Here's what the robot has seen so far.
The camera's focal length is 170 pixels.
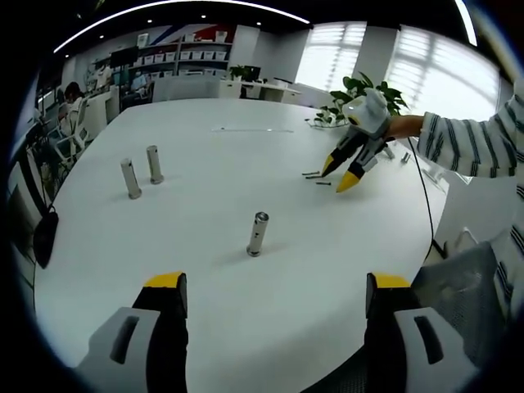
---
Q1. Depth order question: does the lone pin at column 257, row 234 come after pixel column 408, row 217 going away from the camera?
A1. Nope

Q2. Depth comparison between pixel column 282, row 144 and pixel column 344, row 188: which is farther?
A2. Of pixel column 282, row 144 and pixel column 344, row 188, the one farther from the camera is pixel column 282, row 144.

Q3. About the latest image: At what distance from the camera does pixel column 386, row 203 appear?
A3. The camera is separated from pixel column 386, row 203 by 37.3 cm.

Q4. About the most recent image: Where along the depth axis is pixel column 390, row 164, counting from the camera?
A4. The distance between the lens and pixel column 390, row 164 is 65.5 cm.

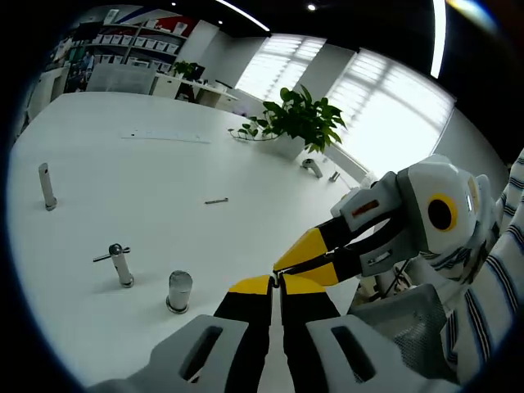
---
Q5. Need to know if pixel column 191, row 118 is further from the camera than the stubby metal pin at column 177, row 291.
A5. Yep

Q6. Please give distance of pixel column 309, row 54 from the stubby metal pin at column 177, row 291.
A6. A string stretched from pixel column 309, row 54 to the stubby metal pin at column 177, row 291 would measure 356.6 cm.

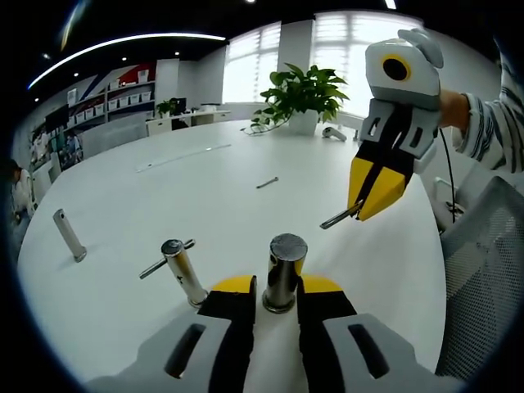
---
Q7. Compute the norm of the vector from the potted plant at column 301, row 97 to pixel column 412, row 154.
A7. Measured point to point, the potted plant at column 301, row 97 and pixel column 412, row 154 are 67.0 cm apart.

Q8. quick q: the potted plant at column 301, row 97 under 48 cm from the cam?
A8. Nope

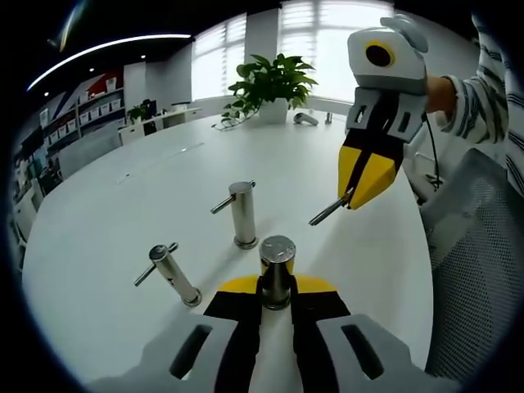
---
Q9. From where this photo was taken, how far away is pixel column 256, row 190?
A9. Measured from the camera, pixel column 256, row 190 is 26.3 cm away.

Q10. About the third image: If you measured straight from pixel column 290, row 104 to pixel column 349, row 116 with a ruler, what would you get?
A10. In the real scene, pixel column 290, row 104 and pixel column 349, row 116 are separated by 175.4 cm, point to point.

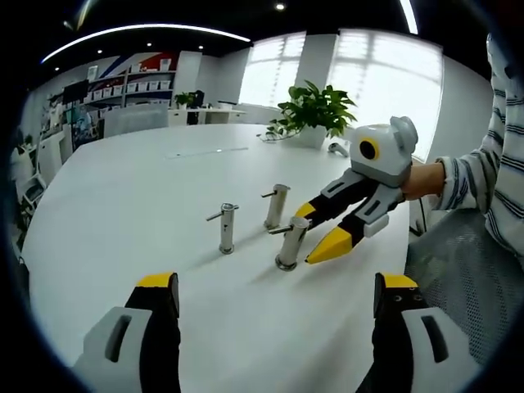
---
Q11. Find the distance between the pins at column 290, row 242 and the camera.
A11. Along the camera's viewing axis, the pins at column 290, row 242 are 17.3 cm out.

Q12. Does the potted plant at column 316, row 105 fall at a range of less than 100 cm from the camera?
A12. Yep

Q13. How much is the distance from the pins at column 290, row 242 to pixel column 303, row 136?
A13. distance from the pins at column 290, row 242 to pixel column 303, row 136 is roughly 76.6 cm

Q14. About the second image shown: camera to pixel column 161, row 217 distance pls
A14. The camera sees pixel column 161, row 217 at a depth of 21.7 cm.

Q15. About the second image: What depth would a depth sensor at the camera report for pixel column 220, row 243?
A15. The distance between the camera and pixel column 220, row 243 comes out to 24.4 cm.

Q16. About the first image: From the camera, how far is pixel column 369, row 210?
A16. In camera coordinates, pixel column 369, row 210 has a depth of 33.0 cm.

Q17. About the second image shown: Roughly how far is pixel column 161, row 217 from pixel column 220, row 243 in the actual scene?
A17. From pixel column 161, row 217 to pixel column 220, row 243 it is 9.8 cm.

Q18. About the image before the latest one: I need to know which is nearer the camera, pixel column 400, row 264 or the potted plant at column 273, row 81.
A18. Comparing pixel column 400, row 264 with the potted plant at column 273, row 81, the nearer to the camera is pixel column 400, row 264.

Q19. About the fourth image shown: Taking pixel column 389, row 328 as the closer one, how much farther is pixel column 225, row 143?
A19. The difference in camera distance, pixel column 225, row 143 minus pixel column 389, row 328, is 38.6 cm.

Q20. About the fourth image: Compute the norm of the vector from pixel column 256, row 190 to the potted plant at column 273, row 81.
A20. Going straight from pixel column 256, row 190 to the potted plant at column 273, row 81 covers 59.4 cm.

